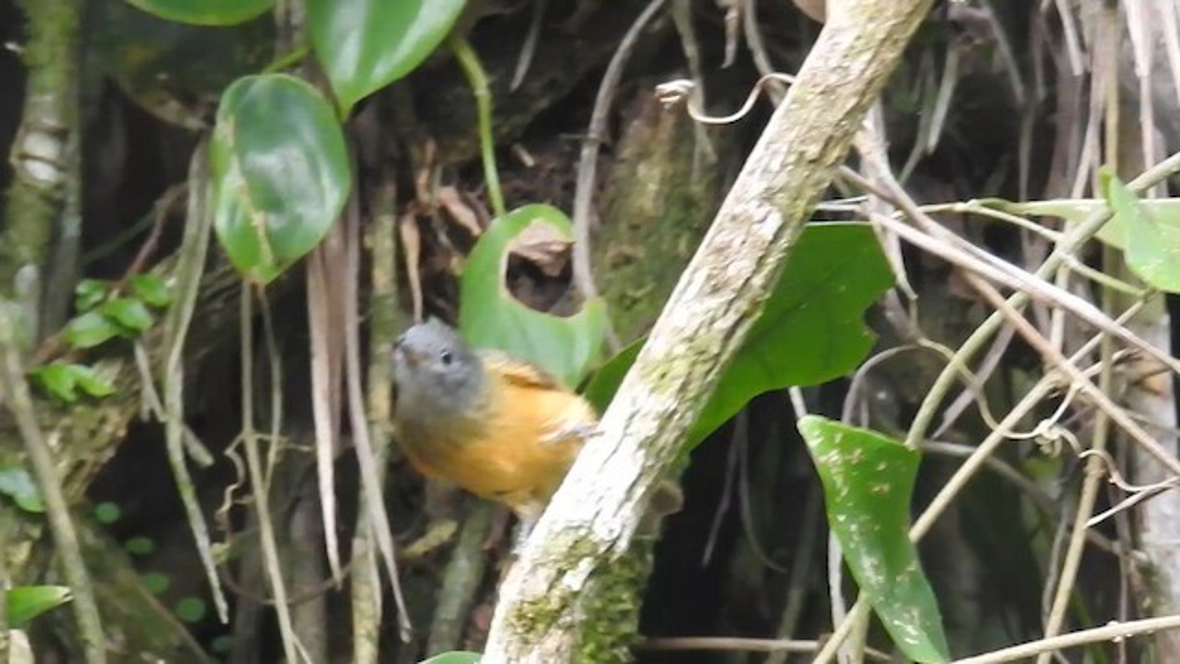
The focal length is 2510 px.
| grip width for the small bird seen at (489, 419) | 5.0 cm |
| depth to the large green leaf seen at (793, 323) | 82.9 cm |
